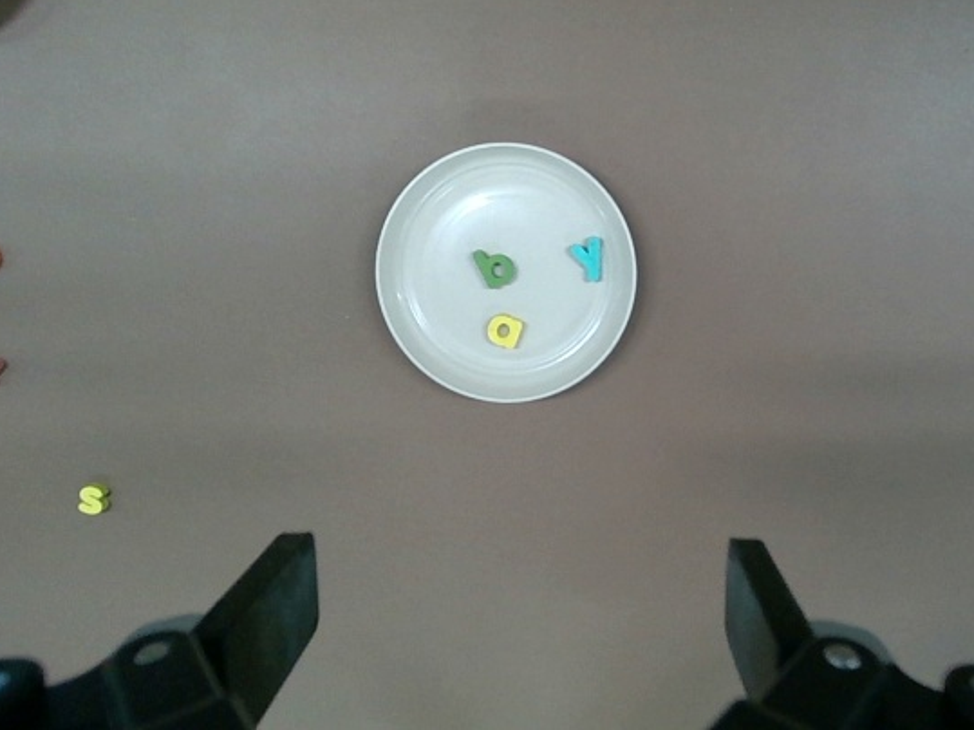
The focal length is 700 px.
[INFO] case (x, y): Not in view.
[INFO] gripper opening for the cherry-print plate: Not in this picture.
